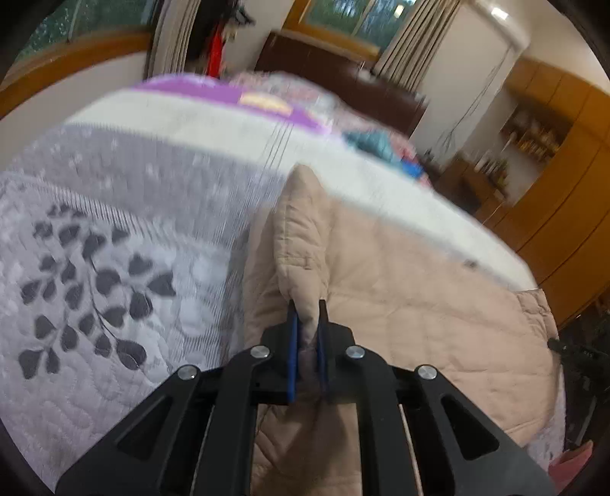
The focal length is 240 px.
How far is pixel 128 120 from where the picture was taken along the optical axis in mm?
259

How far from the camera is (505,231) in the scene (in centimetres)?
146.6

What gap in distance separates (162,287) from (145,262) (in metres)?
0.028

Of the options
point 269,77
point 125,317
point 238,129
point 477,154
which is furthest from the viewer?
point 477,154

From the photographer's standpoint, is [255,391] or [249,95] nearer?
[255,391]

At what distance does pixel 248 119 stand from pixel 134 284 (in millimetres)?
367

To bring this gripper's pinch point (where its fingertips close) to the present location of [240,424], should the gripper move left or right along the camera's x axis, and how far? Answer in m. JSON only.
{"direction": "left", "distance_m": 0.017}

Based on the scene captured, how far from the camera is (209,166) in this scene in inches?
9.79

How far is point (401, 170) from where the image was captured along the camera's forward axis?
1092mm

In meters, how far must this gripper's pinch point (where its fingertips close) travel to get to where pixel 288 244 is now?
0.041

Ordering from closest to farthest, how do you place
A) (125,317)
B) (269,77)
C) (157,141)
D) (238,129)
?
1. (125,317)
2. (157,141)
3. (238,129)
4. (269,77)

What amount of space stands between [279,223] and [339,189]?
19.6 centimetres

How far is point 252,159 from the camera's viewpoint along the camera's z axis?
0.961 feet

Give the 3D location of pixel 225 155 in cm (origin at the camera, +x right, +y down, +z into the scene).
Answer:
(-10.8, -12.5, 27.6)

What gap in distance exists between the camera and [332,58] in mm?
1687

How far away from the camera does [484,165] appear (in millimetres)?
2005

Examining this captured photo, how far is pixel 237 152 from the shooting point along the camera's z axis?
0.291 m

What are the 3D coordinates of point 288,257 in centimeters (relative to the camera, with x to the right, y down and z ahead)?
(-1.1, 0.4, 13.5)

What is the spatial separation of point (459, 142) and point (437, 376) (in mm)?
3081

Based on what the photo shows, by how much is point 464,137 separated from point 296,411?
312.7cm

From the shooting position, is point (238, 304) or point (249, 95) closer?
point (238, 304)

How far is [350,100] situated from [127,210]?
7.927ft

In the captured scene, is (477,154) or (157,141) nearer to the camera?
(157,141)

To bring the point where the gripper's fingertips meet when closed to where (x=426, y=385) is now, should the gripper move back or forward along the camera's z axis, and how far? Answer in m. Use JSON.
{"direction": "back", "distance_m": 0.072}

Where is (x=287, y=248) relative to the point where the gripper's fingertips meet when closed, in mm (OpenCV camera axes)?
(-12, -36, 8)

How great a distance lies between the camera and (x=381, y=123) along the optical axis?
2.135 metres

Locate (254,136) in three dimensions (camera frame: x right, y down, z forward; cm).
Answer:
(-8.6, -18.4, 34.0)
